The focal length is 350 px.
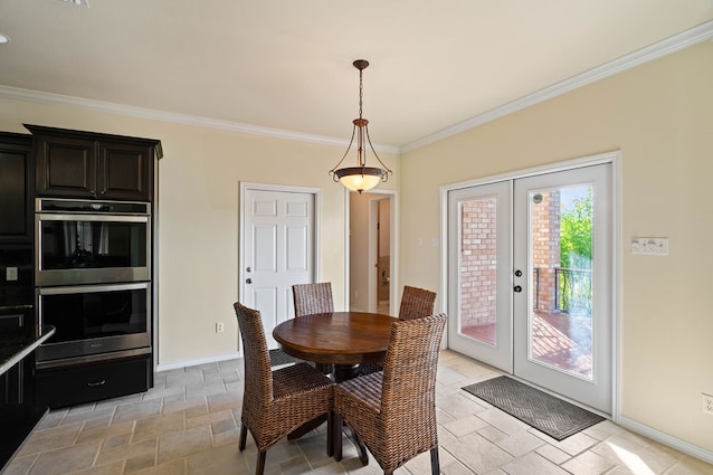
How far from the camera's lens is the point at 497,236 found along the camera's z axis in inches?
141

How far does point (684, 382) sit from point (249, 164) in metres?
4.18

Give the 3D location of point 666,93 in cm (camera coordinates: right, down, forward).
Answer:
(207, -96, 232)

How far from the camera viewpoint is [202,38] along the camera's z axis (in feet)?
7.40

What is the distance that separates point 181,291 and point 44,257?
1.20 m

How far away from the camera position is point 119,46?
2.36m

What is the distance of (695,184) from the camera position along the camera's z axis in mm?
2184

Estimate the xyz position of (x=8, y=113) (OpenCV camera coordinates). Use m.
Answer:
(-3.06, -1.09, 3.06)

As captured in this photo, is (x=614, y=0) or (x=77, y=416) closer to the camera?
(x=614, y=0)

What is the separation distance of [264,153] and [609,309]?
12.1ft

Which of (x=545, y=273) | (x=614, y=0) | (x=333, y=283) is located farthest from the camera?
(x=333, y=283)

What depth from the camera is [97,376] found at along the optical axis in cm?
283

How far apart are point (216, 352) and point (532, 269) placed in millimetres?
3391

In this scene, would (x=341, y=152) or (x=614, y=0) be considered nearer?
(x=614, y=0)

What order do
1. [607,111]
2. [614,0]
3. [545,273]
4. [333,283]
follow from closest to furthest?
[614,0] → [607,111] → [545,273] → [333,283]

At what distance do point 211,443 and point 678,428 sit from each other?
121 inches

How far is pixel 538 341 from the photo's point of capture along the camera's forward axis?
322 centimetres

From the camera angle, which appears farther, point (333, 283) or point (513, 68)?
point (333, 283)

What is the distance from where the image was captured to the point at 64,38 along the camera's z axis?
7.43 ft

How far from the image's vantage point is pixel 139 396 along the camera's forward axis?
9.78 ft

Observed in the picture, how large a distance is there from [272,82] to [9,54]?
180 cm

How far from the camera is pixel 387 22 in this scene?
2.08 metres

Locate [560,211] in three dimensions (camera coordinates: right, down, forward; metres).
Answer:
(1.77, -0.22, 3.02)
